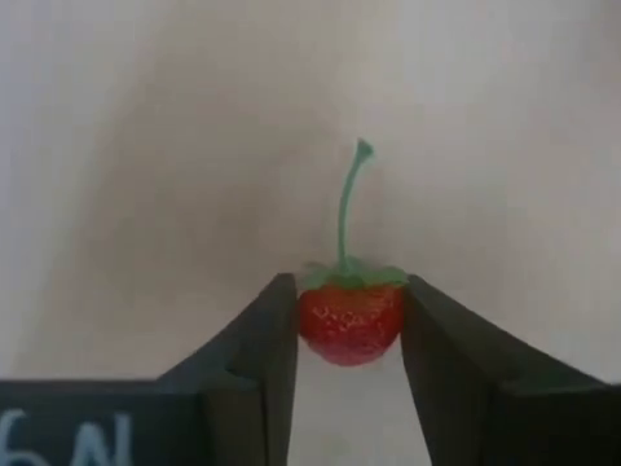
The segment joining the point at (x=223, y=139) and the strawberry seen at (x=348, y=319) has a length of 2.1 inches.
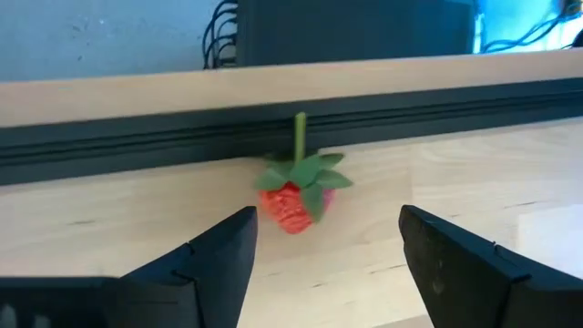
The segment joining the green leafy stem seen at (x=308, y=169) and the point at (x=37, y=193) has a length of 4.3 inches.
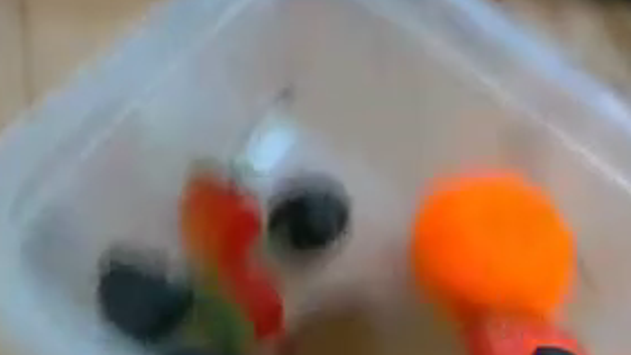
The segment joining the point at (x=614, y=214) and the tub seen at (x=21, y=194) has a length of 7.3 inches.
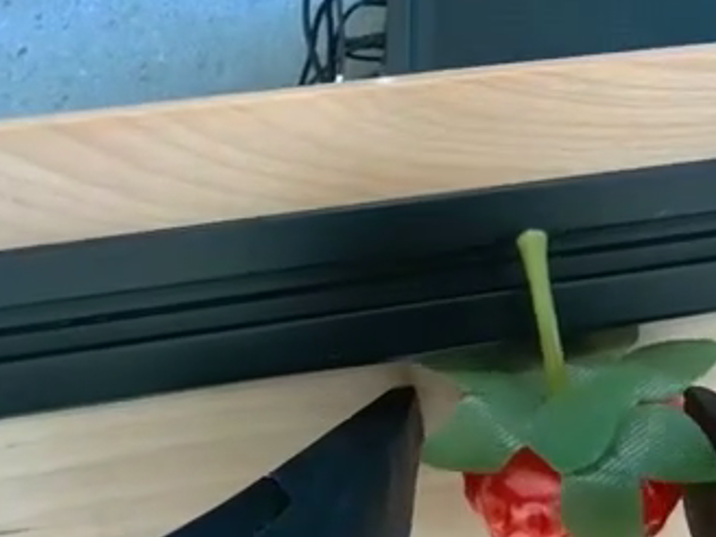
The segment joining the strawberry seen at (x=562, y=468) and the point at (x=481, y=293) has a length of 1.0 inches.
